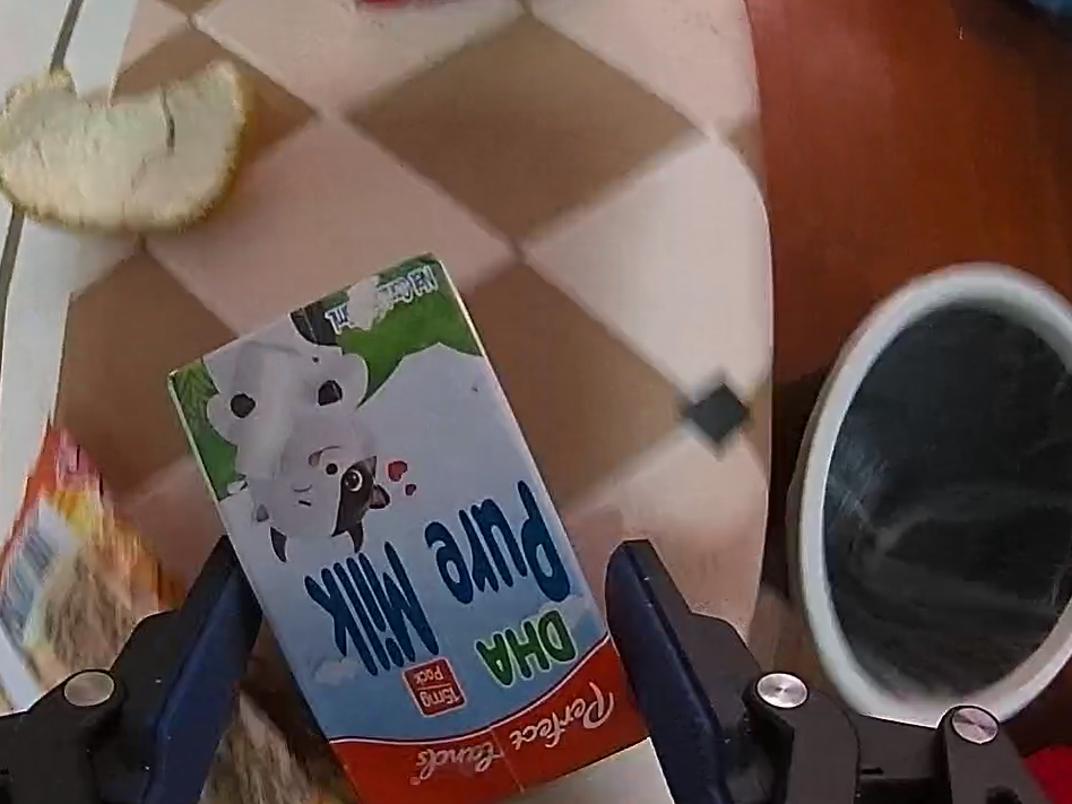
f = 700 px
Which way should the gripper drift, left or right, to bump into the bin at (x=966, y=499)?
right
Suppose a robot must pull the bin at (x=966, y=499), not push it, so it lines up with the image centre. Which side of the bin at (x=966, y=499) should the gripper hold, right or left?
left
